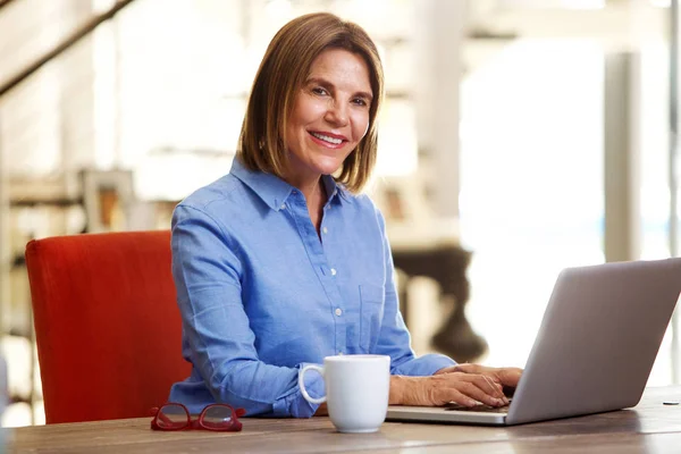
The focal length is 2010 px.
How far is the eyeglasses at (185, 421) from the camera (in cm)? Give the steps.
Edges: (154, 415), (242, 415)
Real size: about 12.2 cm
Size in the image = 242 - 154 = 88 px
Distance from the camera = focal length * real size / size in the image = 2010 * 12.2 / 88 = 278.7 cm
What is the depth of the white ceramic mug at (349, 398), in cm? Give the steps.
Edges: (299, 390), (389, 390)
Real size: about 12.1 cm
Size in the image = 389 - 299 = 90 px
Distance from the camera = focal length * real size / size in the image = 2010 * 12.1 / 90 = 270.2 cm
